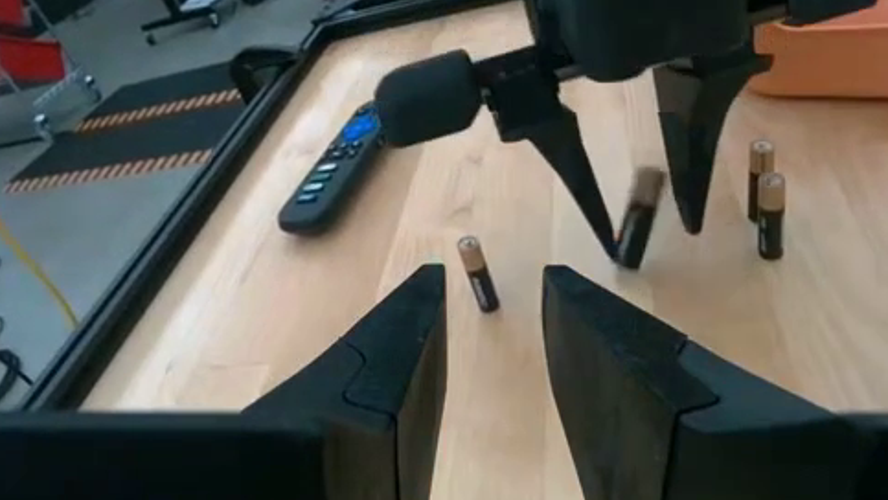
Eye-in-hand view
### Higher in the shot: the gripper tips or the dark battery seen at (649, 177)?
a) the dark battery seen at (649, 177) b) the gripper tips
a

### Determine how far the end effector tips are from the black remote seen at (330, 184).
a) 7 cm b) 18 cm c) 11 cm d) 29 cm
d

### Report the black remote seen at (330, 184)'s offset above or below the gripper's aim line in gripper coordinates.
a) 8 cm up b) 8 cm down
b

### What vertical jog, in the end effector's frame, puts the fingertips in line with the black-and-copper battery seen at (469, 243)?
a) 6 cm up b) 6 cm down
b

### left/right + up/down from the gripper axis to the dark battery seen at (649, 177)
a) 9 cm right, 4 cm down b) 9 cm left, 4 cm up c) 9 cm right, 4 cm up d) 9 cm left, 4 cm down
a

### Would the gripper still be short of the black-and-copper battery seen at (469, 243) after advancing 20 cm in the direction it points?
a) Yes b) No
b

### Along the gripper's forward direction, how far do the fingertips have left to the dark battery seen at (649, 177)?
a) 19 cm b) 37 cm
a

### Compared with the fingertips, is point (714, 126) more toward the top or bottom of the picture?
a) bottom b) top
b

